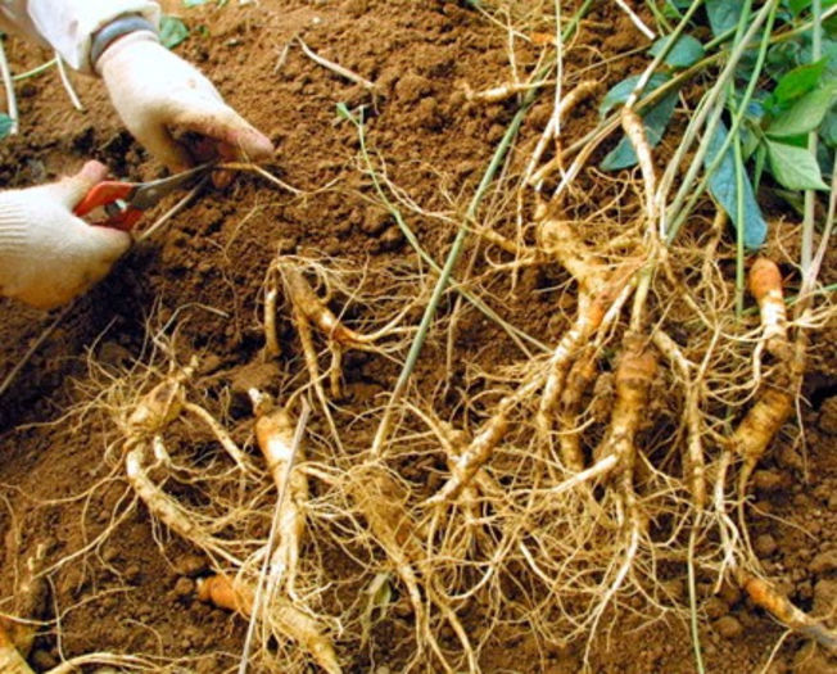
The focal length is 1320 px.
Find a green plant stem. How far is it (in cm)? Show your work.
Pixel: (444, 277)
Edge pixels: (372, 452), (529, 95)
Apparent span = sqrt((529 - 372)^2 + (452 - 95)^2) = 390 px
Physical span: about 32.4 cm
Depth = focal length * physical span / apparent span = 1320 * 32.4 / 390 = 109.7 cm
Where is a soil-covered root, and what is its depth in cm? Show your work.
Pixel: (773, 381)
Edge pixels: (742, 500), (776, 268)
Apparent span = sqrt((776 - 742)^2 + (500 - 268)^2) = 234 px
Physical span: about 18.8 cm
Depth = focal length * physical span / apparent span = 1320 * 18.8 / 234 = 106.1 cm
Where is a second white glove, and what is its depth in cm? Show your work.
Pixel: (173, 104)
Edge pixels: (104, 53), (258, 161)
Apparent span = sqrt((258 - 104)^2 + (161 - 53)^2) = 188 px
Physical span: about 17.7 cm
Depth = focal length * physical span / apparent span = 1320 * 17.7 / 188 = 124.3 cm
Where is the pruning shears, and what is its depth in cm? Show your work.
Pixel: (135, 197)
Edge pixels: (77, 215), (213, 164)
Apparent span = sqrt((213 - 77)^2 + (215 - 164)^2) = 145 px
Physical span: about 13.4 cm
Depth = focal length * physical span / apparent span = 1320 * 13.4 / 145 = 122.0 cm
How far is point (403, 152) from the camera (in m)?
1.233
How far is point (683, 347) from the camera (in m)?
1.106
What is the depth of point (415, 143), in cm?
123.9
